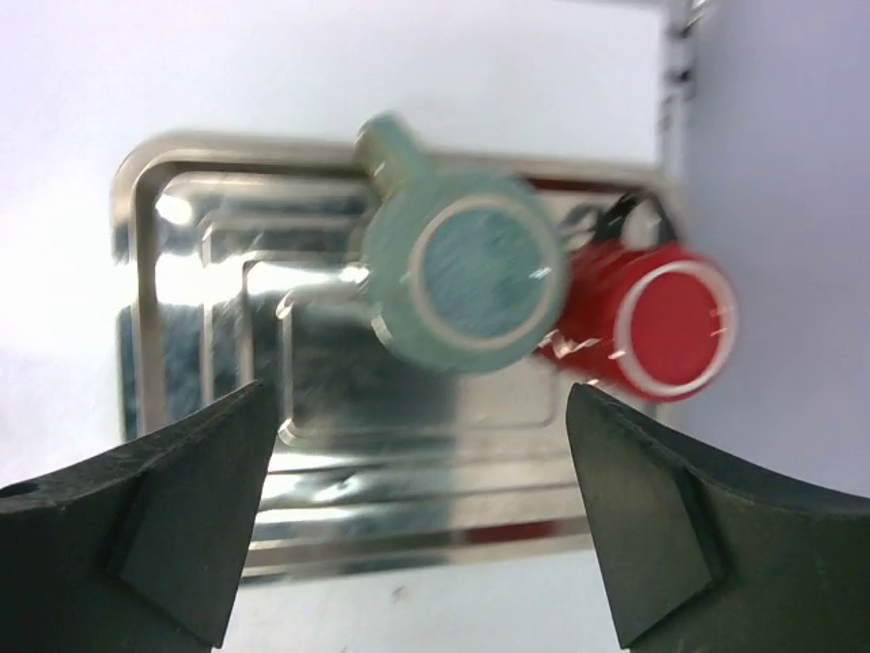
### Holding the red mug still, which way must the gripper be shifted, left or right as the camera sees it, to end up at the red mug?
right

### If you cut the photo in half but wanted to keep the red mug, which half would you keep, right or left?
right

